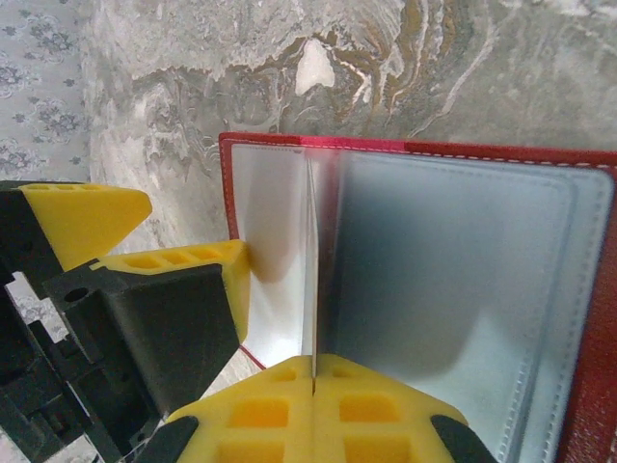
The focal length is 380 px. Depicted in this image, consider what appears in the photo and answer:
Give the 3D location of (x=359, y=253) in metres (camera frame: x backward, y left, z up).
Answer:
(-0.111, -0.014, -0.006)

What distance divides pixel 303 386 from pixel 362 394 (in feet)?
0.039

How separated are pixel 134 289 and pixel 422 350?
0.080 m

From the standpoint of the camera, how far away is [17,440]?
11.5cm

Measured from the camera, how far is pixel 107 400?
116 mm

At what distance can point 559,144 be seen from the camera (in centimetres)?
7.3

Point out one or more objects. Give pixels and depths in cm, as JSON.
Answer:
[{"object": "thin card", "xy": [311, 260], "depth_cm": 12.6}, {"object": "pocket", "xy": [453, 280], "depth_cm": 8.7}]

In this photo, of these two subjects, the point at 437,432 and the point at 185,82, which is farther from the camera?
the point at 185,82

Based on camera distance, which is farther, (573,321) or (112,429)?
(112,429)

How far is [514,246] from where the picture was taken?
76 mm

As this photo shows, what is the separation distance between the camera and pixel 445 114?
9.2 centimetres

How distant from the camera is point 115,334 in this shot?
0.359 feet

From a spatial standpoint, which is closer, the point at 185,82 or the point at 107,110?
the point at 185,82

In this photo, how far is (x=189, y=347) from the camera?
124 mm

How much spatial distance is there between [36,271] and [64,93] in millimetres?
485

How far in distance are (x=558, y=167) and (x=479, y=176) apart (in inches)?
0.59

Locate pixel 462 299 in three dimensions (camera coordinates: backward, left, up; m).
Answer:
(-0.086, -0.035, -0.016)

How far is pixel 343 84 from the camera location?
4.67 inches
